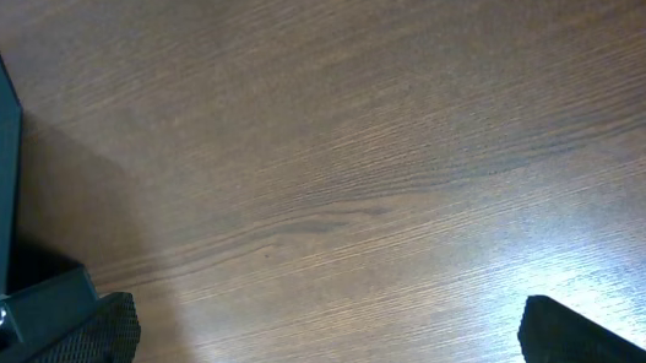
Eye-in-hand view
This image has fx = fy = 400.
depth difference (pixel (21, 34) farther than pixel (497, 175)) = 58 millimeters.
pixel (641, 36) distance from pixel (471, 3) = 130 millimeters.
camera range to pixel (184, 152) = 368 millimeters.
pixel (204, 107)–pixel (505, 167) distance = 266 millimeters.
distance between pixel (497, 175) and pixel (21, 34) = 461 millimeters.
